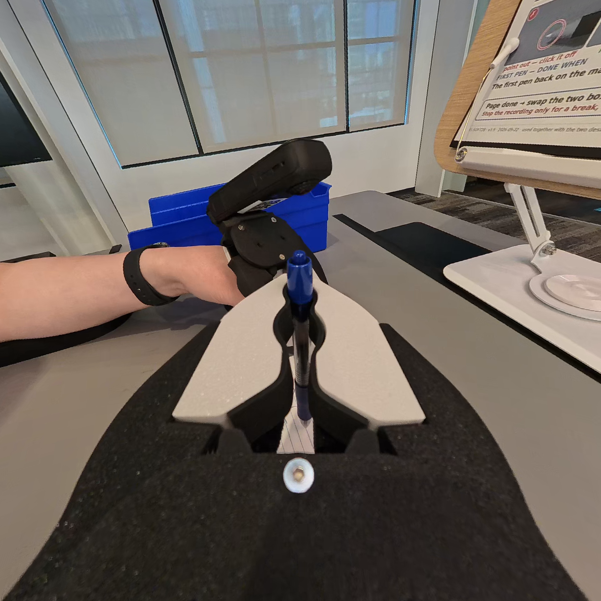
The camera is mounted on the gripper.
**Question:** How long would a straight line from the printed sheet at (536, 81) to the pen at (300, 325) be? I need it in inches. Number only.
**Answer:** 10.9

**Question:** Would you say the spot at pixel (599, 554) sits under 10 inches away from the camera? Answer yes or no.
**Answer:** yes

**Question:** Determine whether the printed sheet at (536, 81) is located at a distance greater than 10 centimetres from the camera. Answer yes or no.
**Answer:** yes

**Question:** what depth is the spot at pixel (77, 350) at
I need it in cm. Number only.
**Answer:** 29.8

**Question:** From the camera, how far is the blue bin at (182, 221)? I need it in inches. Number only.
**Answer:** 12.6

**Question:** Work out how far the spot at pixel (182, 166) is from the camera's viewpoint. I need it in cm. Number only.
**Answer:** 235.9

